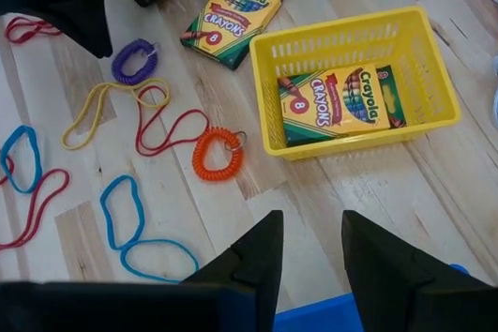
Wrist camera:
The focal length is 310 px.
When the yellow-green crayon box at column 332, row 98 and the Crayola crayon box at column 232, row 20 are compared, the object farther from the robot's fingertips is the Crayola crayon box.
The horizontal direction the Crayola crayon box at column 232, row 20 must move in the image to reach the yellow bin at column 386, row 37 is right.
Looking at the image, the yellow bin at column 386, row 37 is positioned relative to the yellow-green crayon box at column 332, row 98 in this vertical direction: up.
